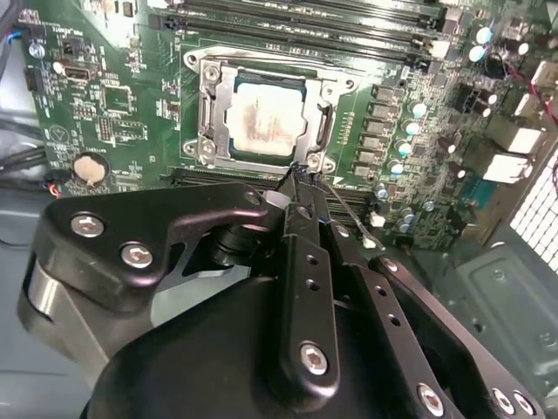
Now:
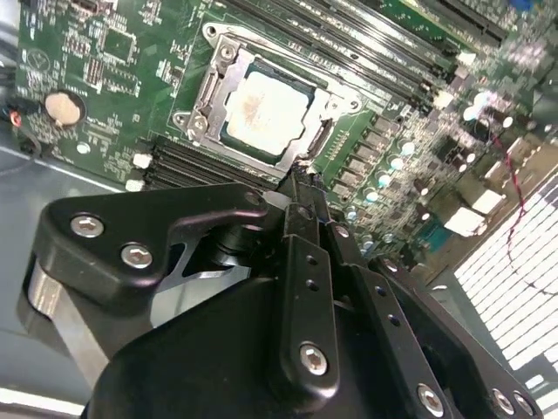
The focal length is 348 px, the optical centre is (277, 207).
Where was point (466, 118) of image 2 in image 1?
[473, 59]
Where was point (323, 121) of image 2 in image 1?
[323, 109]
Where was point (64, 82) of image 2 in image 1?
[84, 146]
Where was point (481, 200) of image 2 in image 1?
[516, 141]
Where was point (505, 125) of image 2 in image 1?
[521, 53]
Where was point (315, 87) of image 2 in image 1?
[304, 79]
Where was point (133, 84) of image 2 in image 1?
[140, 129]
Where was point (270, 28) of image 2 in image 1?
[244, 38]
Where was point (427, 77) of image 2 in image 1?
[418, 31]
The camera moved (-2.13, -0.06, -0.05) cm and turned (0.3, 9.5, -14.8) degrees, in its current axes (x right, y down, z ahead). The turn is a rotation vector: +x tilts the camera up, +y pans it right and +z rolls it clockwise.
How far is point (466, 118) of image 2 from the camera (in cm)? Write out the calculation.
In image 1: (473, 59)
Lens distortion: small
Corrected for the turn = (473, 59) rotated by (-0.3, -9.5, 14.8) degrees = (431, 116)
Shift in x = 431 - 466 = -35 px
Pixels from centre = 431 - 277 = 154 px
Depth = (focal length * move right - pixels from centre * move ahead) / shift = (348 * (-2.13) - 154 * (-0.05)) / (-35) = (-741.24 - (-7.7)) / (-35) = -733.54 / (-35) = 21.0 cm
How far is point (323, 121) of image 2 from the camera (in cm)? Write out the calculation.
In image 1: (323, 109)
Lens distortion: small
Corrected for the turn = (323, 109) rotated by (-0.3, -9.5, 14.8) degrees = (289, 120)
Shift in x = 289 - 323 = -34 px
Pixels from centre = 289 - 277 = 12 px
Depth = (focal length * move right - pixels from centre * move ahead) / shift = (348 * (-2.13) - 12 * (-0.05)) / (-34) = (-741.24 - (-0.6)) / (-34) = -740.64 / (-34) = 21.8 cm
